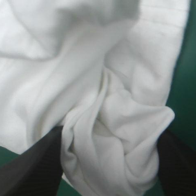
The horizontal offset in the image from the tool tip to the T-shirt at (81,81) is 0.7 in to the left.
